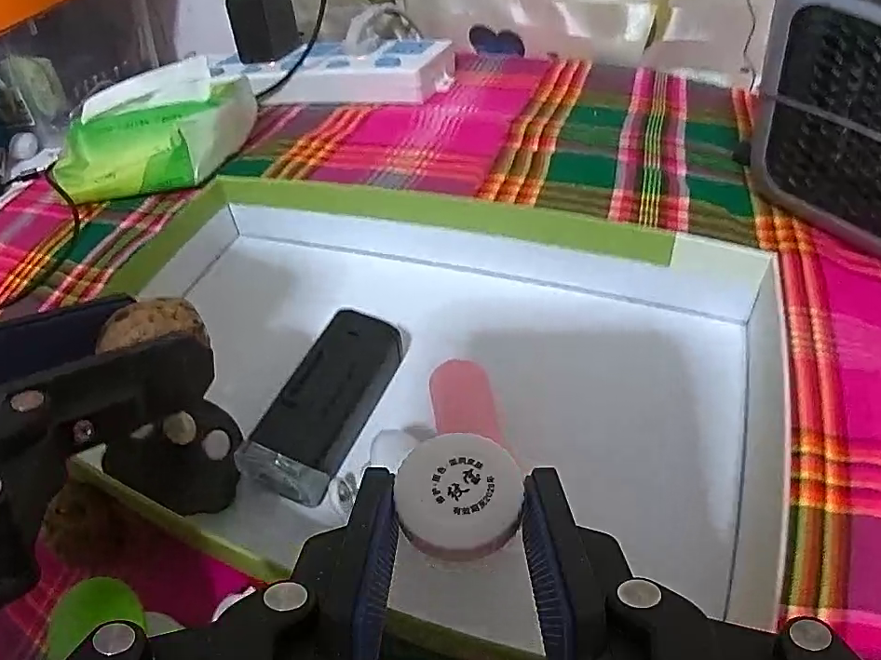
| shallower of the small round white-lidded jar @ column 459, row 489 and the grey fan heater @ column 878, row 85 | the small round white-lidded jar |
